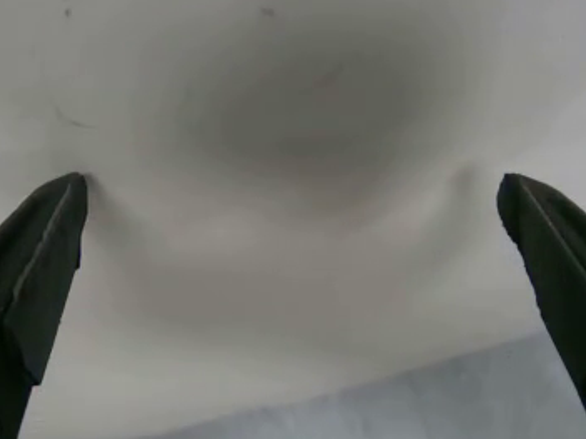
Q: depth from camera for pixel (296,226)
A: about 0.187 meters
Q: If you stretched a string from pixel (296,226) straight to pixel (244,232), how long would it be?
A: about 0.018 meters
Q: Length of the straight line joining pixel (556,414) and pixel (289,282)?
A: about 0.464 meters
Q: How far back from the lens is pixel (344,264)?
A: about 0.234 meters
